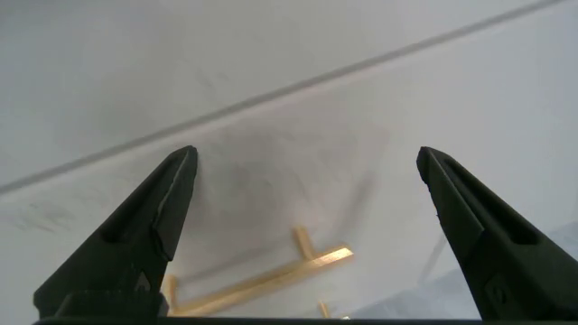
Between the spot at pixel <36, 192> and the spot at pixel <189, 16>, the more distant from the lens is the spot at pixel <36, 192>.
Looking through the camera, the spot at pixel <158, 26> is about 12.8 centimetres away.
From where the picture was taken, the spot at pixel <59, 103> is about 13.5 centimetres away.
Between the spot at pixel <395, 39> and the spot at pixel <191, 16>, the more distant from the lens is the spot at pixel <395, 39>.
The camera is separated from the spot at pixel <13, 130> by 13.6 centimetres.
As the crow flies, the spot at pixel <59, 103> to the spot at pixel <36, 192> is 5.5 centimetres.
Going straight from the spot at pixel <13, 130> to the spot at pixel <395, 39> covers 19.9 centimetres.
